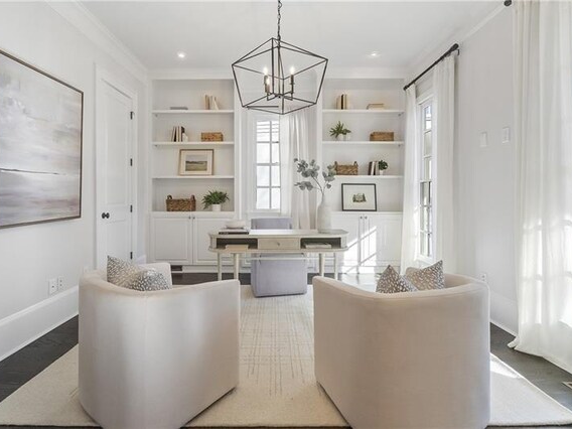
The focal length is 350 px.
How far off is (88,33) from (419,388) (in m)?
3.98

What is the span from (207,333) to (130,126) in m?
3.58

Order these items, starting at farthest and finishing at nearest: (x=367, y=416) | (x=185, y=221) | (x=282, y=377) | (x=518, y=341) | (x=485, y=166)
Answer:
1. (x=185, y=221)
2. (x=485, y=166)
3. (x=518, y=341)
4. (x=282, y=377)
5. (x=367, y=416)

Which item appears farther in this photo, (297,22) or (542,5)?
(297,22)

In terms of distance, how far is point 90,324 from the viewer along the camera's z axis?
1.58 meters

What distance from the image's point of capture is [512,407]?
5.97 feet

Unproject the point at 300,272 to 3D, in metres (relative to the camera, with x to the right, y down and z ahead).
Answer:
(0.16, 0.63, 3.88)

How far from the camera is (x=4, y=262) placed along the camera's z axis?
234cm

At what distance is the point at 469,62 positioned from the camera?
350cm

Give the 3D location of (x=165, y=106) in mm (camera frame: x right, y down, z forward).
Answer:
(-1818, -1631, 5293)

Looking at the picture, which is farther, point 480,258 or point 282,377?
point 480,258

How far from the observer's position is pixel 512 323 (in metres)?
2.91

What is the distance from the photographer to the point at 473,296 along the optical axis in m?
1.51

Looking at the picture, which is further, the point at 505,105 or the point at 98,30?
the point at 98,30

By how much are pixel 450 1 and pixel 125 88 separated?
357 cm

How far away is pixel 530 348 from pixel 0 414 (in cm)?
316

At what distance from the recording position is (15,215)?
7.81 ft

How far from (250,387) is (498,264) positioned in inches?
93.6

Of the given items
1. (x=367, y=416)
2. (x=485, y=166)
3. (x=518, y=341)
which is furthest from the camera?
(x=485, y=166)

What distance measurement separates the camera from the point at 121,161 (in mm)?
4156

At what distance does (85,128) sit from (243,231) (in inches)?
71.3

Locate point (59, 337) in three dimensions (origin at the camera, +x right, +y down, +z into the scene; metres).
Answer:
(-1.74, 0.95, 2.68)

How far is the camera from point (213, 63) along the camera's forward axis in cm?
471
